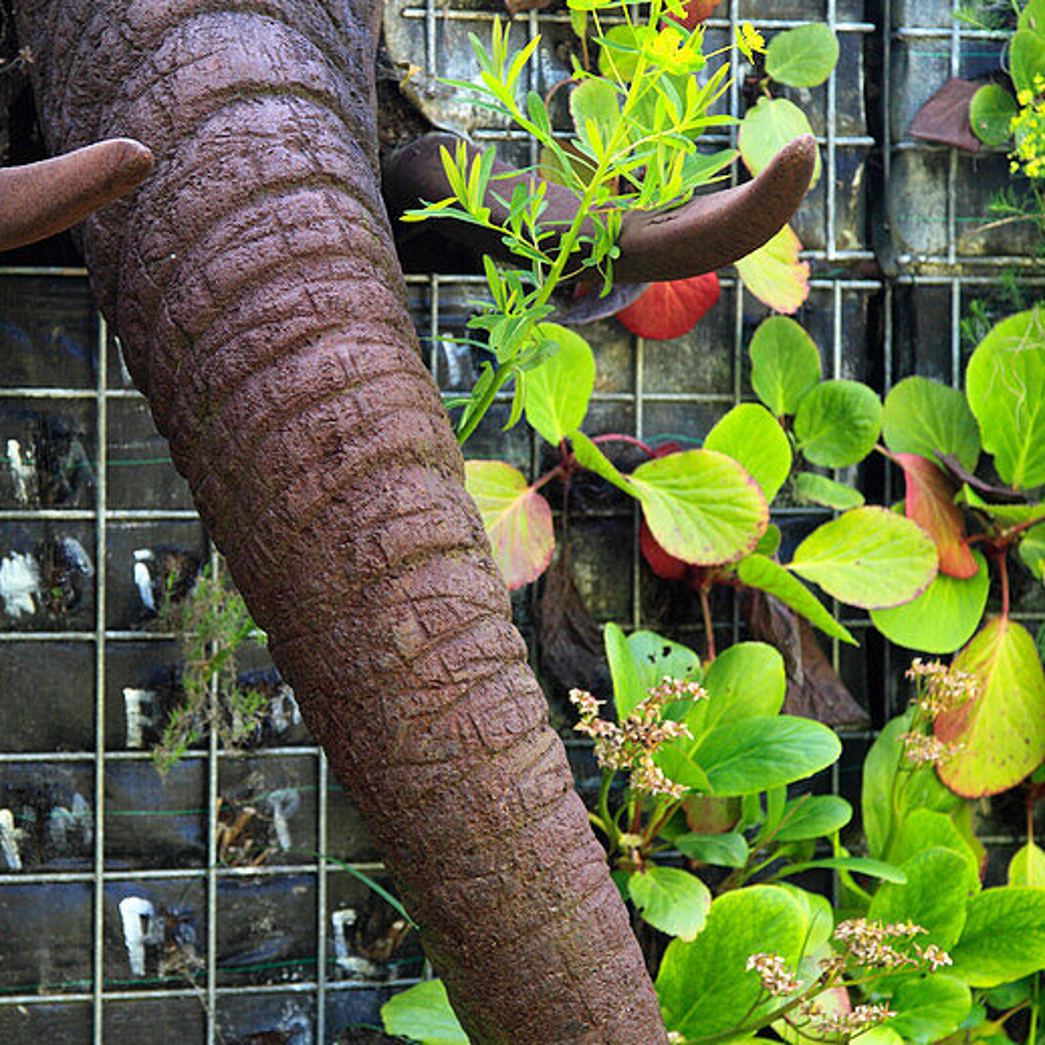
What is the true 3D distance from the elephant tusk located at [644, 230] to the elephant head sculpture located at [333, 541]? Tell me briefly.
Roughly 0.4 meters in a straight line.

